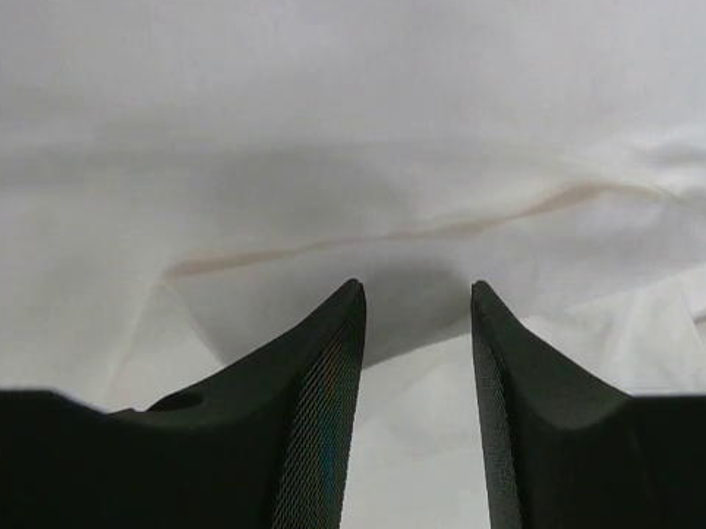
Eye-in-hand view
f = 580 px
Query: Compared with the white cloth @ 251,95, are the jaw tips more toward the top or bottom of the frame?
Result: bottom
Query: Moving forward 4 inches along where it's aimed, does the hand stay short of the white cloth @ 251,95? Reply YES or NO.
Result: NO
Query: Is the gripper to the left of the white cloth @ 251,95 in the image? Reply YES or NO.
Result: NO
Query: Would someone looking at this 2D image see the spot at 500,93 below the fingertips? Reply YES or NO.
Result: NO
